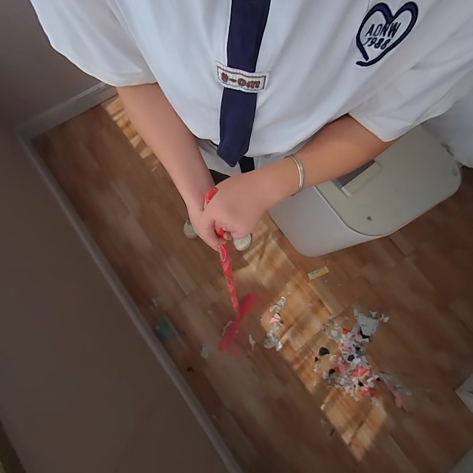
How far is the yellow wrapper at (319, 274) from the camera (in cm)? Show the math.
Edge pixels: (308, 277), (328, 268)
Physical size ≈ 12.7 cm
Size in the image = sqrt((328 - 308)^2 + (277 - 268)^2) = 22 px
Focal length ≈ 220 px
Depth = focal length * physical size / size in the image = 220 * 12.7 / 22 = 127.0 cm
